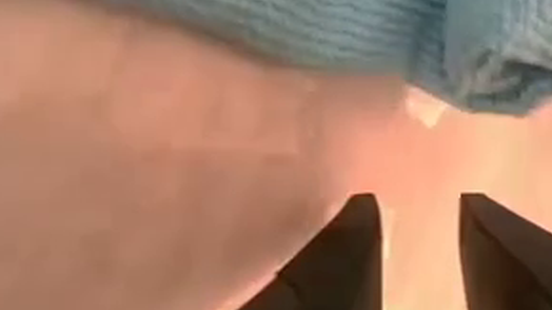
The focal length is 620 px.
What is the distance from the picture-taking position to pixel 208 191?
0.321 feet

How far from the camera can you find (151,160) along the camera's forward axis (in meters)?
0.091

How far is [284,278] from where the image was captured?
0.075 m

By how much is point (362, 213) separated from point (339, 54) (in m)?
0.026

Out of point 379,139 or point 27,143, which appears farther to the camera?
point 379,139

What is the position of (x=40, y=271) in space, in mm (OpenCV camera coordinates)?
(-30, 15, 85)

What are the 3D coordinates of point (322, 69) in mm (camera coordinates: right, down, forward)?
(8, -15, 105)

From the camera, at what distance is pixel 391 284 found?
12.9cm

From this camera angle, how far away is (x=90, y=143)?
86mm

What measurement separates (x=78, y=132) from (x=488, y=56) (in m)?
0.059

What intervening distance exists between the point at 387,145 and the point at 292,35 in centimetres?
3.8

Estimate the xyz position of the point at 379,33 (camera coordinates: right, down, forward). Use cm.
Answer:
(1.7, -2.0, 9.7)

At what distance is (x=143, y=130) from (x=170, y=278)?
23 mm

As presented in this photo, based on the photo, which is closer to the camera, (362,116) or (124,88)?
(124,88)

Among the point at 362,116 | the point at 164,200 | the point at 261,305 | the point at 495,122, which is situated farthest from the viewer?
the point at 495,122

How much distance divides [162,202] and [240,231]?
0.050ft

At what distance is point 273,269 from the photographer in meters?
0.109

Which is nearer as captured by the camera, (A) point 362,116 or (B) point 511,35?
(B) point 511,35

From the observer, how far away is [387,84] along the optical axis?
0.118 meters

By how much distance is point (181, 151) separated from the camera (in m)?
0.094

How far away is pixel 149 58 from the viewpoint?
8.8 cm

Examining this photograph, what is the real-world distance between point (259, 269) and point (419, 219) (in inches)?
1.65

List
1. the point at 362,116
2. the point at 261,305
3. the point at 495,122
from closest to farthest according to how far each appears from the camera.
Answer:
1. the point at 261,305
2. the point at 362,116
3. the point at 495,122
